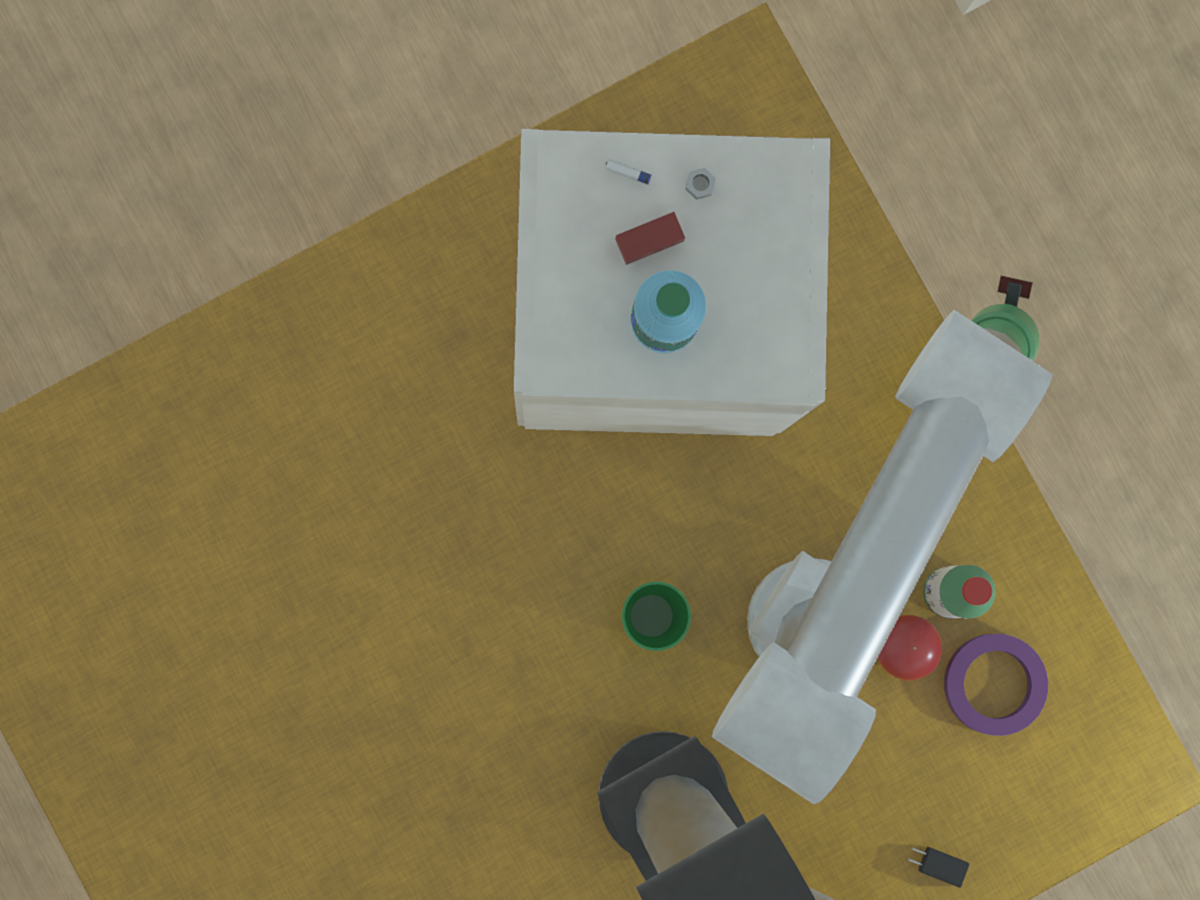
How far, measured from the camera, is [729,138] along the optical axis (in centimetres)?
216.3

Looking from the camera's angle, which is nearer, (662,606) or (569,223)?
(569,223)

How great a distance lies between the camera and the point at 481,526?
2534mm

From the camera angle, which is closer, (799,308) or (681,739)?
(799,308)

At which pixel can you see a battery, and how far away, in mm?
(628, 171), 2147 mm

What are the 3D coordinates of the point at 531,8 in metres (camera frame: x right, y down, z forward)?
(-0.101, -0.651, 3.331)

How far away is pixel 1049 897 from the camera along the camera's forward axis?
10.699ft

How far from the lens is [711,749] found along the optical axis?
8.279 feet

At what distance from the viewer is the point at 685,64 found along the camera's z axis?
2.577m

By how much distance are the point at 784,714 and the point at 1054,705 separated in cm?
56.7

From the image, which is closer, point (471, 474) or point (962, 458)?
point (962, 458)

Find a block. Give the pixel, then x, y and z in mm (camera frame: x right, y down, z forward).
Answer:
[650,238], at (48, -200, 2130)

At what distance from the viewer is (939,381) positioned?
2.205 meters

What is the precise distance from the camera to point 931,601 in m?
2.499

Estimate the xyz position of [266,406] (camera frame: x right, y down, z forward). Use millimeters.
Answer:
(-375, -49, 2537)

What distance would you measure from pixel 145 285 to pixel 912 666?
137.8 cm

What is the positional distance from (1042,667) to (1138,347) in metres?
0.944

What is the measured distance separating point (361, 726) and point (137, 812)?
0.264 metres

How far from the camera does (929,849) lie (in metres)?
2.501
